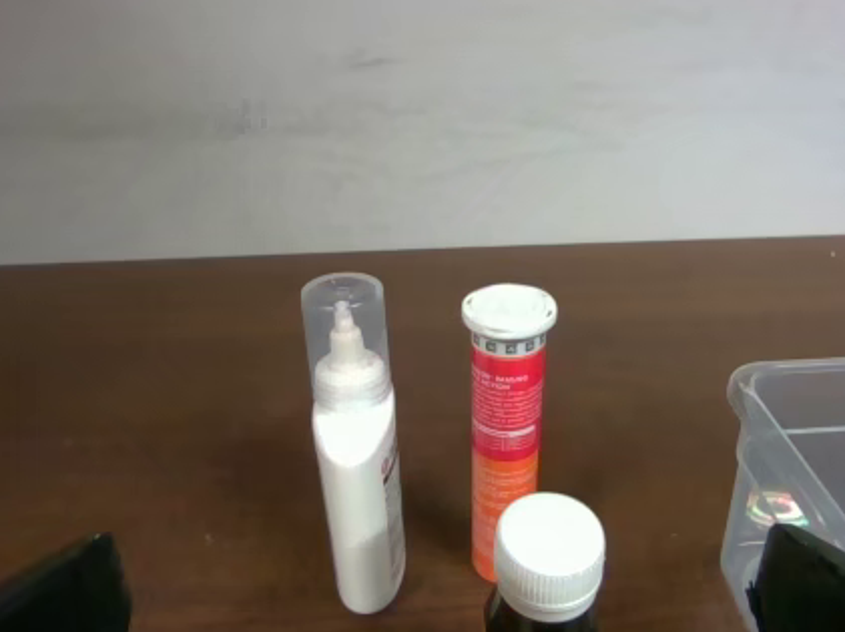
**Would shifting the white bottle at (354, 412) a little to the right in the picture bring it closer to the dark bottle at (550, 540) there?**
yes

**Compared with the spot now at the image centre, does the dark bottle at (550, 540) slip out of the picture later or earlier when the camera turns left?**
earlier

